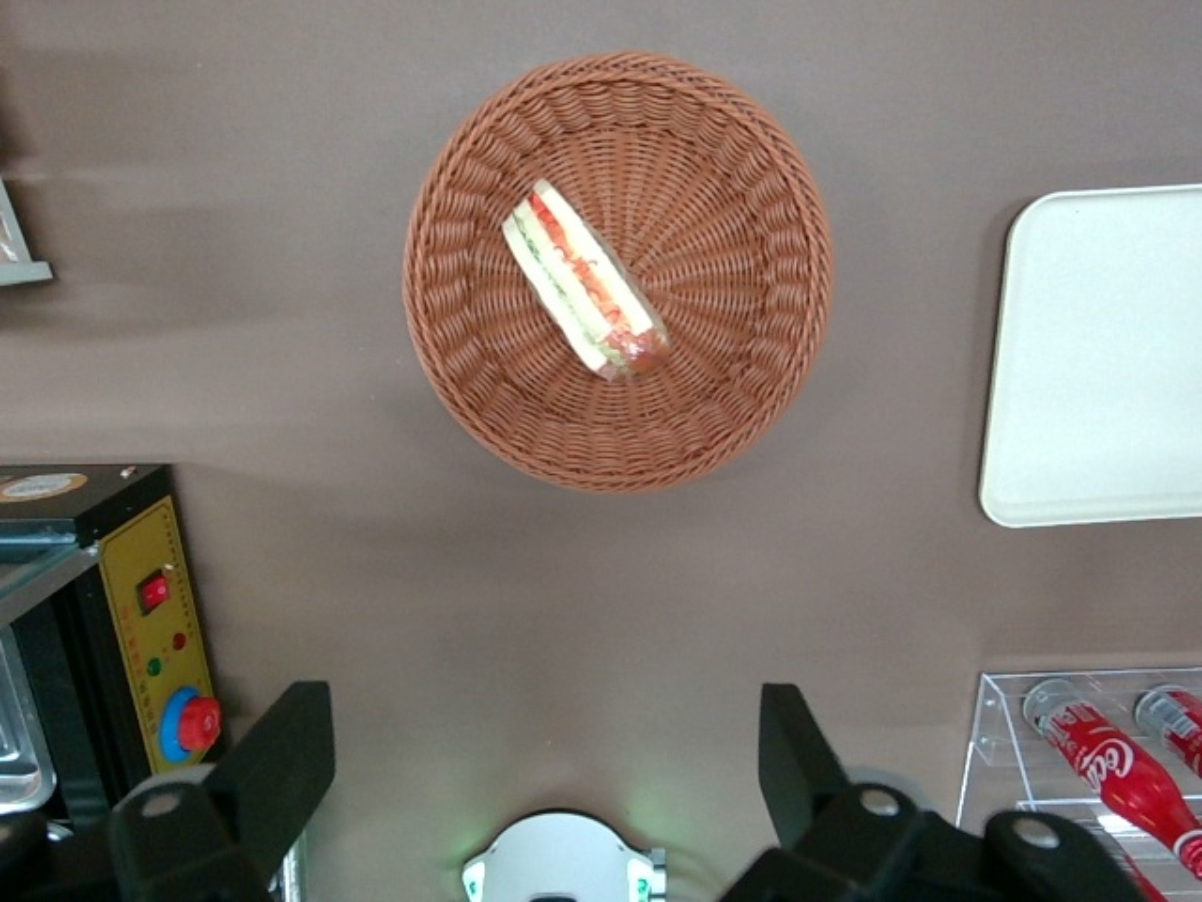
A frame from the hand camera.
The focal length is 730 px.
Suppose the basket at pixel (x=752, y=376) exactly fills one box and the sandwich exactly fills another. Which box holds the basket at pixel (x=752, y=376), the smaller box or the bigger box? Answer: The bigger box
If your backpack had only a little room left, which would be easier to squeeze in: the sandwich or the basket at pixel (x=752, y=376)? Answer: The sandwich
Using clock directions with 12 straight ahead, is the tray at pixel (x=1109, y=357) nearer 9 o'clock or 3 o'clock for someone behind the camera facing the same way? Answer: 3 o'clock
